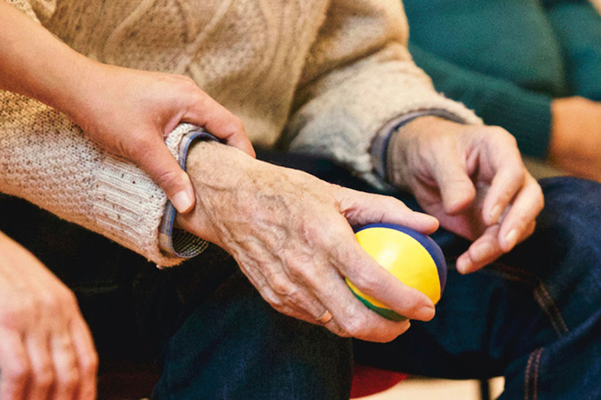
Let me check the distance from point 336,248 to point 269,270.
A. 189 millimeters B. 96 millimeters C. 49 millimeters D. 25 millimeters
C
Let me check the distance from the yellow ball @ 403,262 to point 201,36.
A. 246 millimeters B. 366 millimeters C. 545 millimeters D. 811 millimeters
A
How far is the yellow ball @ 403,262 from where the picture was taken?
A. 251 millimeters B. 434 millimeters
B
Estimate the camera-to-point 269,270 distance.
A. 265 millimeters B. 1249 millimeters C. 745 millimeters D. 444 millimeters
D
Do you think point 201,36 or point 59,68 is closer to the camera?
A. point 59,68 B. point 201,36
A
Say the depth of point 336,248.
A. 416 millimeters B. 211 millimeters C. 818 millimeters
A
